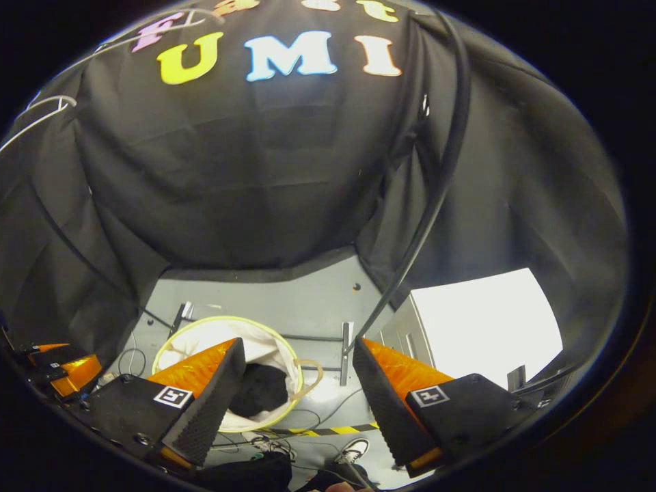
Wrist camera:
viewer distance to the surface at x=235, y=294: 39.8 in
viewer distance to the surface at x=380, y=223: 43.4 in
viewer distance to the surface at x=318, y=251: 47.1 in
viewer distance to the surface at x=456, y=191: 28.0 in
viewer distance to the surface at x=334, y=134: 29.7 in
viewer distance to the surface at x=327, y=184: 35.5 in
